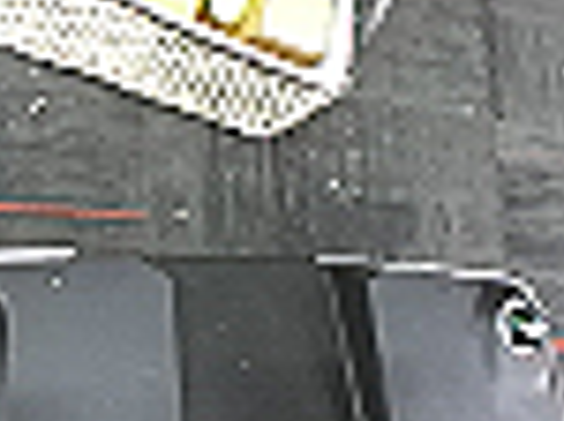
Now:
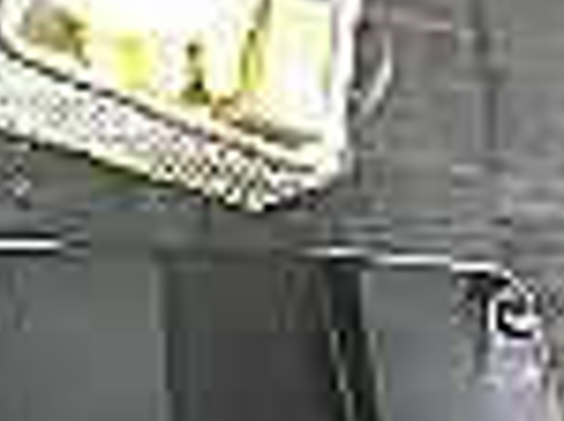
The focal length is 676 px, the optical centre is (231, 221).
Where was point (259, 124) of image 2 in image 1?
[268, 40]
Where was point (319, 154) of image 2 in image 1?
[326, 71]
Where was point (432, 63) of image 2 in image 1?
[433, 11]
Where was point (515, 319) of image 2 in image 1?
moved
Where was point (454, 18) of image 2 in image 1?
out of view
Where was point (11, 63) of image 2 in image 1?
out of view
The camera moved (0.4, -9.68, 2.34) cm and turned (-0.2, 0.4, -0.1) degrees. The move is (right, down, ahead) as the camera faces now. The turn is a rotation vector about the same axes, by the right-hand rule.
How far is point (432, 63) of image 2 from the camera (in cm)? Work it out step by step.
In image 1: (433, 11)
Lens distortion: small
Corrected for the turn = (433, 11) rotated by (0.2, -0.4, 0.1) degrees = (428, 9)
Shift in y = 9 − 63 = -54 px
Pixels from centre = 9 − 221 = -212 px
Depth = (focal length × move down − pixels from centre × move ahead) ÷ shift = (676 × (-9.68) − (-212) × 2.34) ÷ (-54) = (-6543.68 − (-496.08)) ÷ (-54) = -6047.6 ÷ (-54) = 112.0 cm
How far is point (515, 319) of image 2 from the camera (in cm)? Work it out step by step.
In image 1: it moved, so can't triangulate
Depth by eye ≈ 66.7 cm
